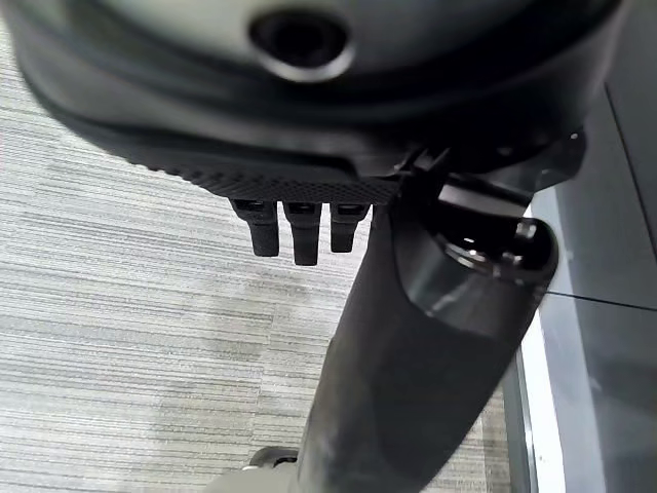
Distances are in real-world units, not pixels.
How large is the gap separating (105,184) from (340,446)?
28.71 inches

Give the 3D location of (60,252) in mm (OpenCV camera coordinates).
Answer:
(-504, -13, 555)

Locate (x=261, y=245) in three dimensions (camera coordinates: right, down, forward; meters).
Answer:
(-0.045, -0.007, 0.170)

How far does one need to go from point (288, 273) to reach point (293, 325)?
0.104 meters

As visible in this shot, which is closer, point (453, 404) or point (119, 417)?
point (453, 404)

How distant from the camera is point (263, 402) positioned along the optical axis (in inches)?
21.70

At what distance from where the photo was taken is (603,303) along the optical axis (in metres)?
0.572

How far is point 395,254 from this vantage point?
2.61 inches

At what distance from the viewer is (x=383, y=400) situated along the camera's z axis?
0.242 ft

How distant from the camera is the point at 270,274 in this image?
626 mm

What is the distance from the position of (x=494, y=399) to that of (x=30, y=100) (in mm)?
1134

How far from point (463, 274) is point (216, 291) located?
59.9 centimetres

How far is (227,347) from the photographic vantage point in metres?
0.566

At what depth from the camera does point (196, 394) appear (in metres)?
0.532

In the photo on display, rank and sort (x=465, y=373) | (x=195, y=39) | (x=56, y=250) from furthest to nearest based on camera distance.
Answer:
1. (x=56, y=250)
2. (x=465, y=373)
3. (x=195, y=39)

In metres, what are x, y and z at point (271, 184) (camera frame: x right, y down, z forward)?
(-0.018, -0.019, 0.080)

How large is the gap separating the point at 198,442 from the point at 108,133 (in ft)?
1.936

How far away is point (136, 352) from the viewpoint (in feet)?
1.746

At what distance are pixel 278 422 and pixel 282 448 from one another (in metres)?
0.040

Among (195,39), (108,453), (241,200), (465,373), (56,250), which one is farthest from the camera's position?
(56,250)

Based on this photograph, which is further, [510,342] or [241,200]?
[241,200]

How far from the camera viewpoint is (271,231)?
0.512ft

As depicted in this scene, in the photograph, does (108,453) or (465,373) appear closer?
(465,373)
